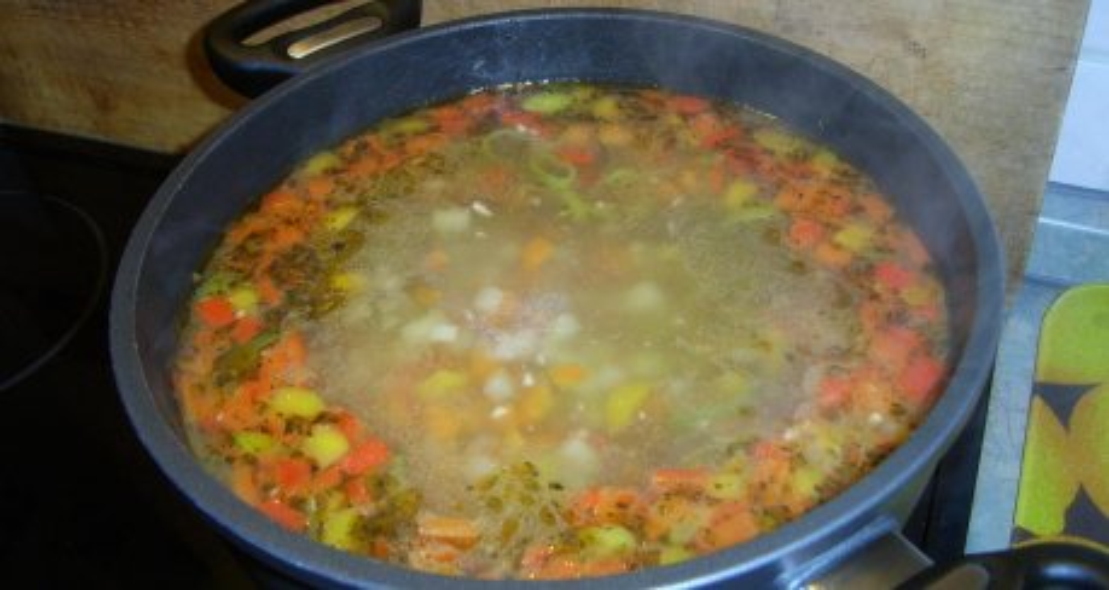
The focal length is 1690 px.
Let me know the length of the vegetable soup with carrots located at (559,332). Answer in cm. A rough figure will do. Number only.
Answer: 25
The vegetable soup with carrots located at (559,332) — depth in cm? A rough figure will do. Number only.
Answer: 54
